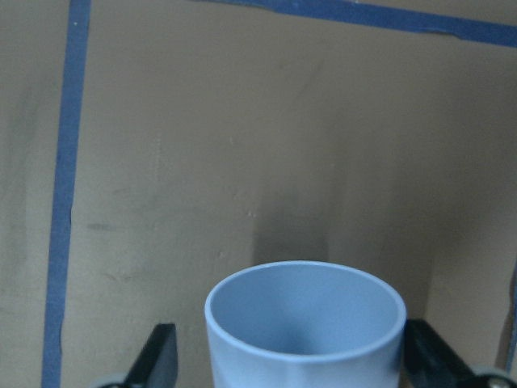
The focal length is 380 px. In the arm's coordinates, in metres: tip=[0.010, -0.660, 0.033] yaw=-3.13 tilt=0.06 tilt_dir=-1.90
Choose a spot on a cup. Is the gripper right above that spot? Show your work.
Cup: at (305, 323)
Spot straight below the gripper: (288, 330)
Offset right in the picture ≈ 0.010 m
Offset up in the picture ≈ -0.005 m
Picture right, in the arm's axes = (cos(yaw), sin(yaw)) = (cos(-3.13), sin(-3.13)) = (-1.000, -0.012)
Picture up, in the arm's axes = (-sin(yaw), cos(yaw)) = (0.012, -1.000)
Move = offset right * picture right + offset up * picture up = 0.010 * (-1.000, -0.012) + (-0.005) * (0.012, -1.000) = (-0.010, 0.005) m
Target = tip + move = (0.010, -0.660) + (-0.010, 0.005) = (0.000, -0.655) m
Length of the move = sqrt((-0.010)^2 + 0.005^2) = 0.011 m
Lined up (within 0.02 m)? 0.011 < 0.02, so yes
